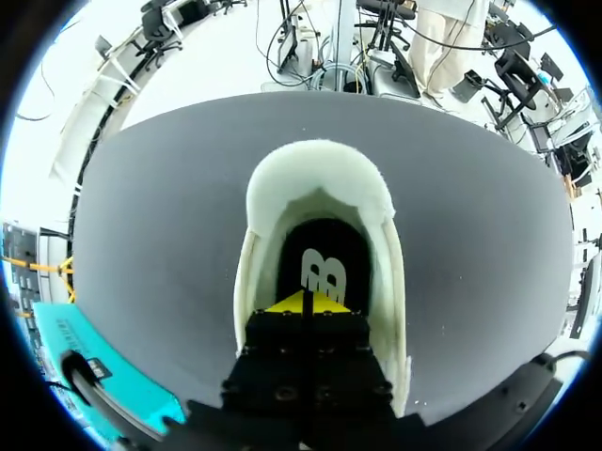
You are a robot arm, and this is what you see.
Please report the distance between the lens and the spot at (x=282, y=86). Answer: 73.4 centimeters
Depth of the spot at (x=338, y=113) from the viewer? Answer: 18.8 centimeters
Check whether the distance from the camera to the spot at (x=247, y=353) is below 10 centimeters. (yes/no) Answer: Yes
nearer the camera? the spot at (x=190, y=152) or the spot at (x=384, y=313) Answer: The spot at (x=384, y=313)
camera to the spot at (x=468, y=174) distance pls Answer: 16.4 centimeters
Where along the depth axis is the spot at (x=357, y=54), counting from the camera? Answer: 74.0 centimeters
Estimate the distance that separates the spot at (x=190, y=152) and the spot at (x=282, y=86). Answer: 74.9 centimeters
